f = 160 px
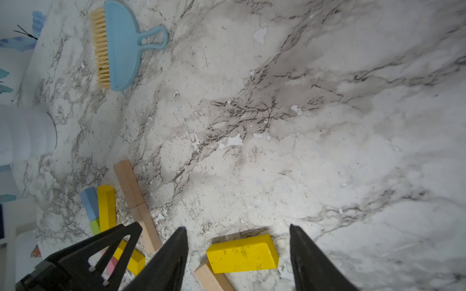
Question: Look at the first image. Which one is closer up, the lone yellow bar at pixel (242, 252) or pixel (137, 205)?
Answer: Of the lone yellow bar at pixel (242, 252) and pixel (137, 205), the lower depth value goes to the lone yellow bar at pixel (242, 252).

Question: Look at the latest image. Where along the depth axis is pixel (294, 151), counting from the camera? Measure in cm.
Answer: The camera sees pixel (294, 151) at a depth of 16.8 centimeters.

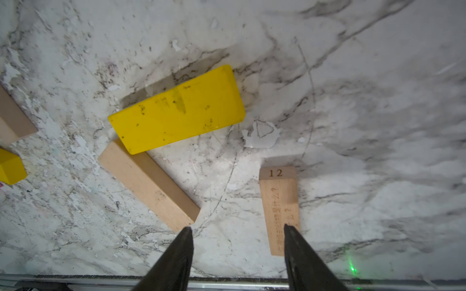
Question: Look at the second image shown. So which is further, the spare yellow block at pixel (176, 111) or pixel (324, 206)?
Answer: Of the pair the spare yellow block at pixel (176, 111) and pixel (324, 206), the one farther out is pixel (324, 206).

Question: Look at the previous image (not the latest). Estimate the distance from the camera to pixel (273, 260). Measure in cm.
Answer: Pixel (273, 260) sits 17.8 centimeters from the camera.

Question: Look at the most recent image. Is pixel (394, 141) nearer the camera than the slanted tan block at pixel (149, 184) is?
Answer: yes

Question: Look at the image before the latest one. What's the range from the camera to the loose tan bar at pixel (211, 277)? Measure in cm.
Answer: The camera is separated from the loose tan bar at pixel (211, 277) by 21.9 centimeters.

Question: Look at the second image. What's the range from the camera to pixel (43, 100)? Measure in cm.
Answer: Pixel (43, 100) appears at a camera distance of 13.6 centimeters.

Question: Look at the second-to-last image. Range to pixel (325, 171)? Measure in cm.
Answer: The camera sees pixel (325, 171) at a depth of 15.8 centimeters.

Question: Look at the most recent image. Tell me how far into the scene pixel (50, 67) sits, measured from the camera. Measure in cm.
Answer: From the lens, pixel (50, 67) is about 12.1 centimeters away.

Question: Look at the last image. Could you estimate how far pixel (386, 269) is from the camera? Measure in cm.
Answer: Pixel (386, 269) lies at roughly 13.9 centimeters from the camera.

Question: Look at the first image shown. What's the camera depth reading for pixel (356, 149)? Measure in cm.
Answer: The depth at pixel (356, 149) is 14.5 centimeters.

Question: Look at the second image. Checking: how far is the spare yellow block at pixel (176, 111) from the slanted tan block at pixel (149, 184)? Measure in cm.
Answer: The 3D distance between the spare yellow block at pixel (176, 111) and the slanted tan block at pixel (149, 184) comes to 6.8 centimeters.

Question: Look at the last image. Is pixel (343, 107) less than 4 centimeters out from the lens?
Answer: no

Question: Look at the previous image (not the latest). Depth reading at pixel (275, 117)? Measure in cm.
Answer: Pixel (275, 117) sits 17.1 centimeters from the camera.

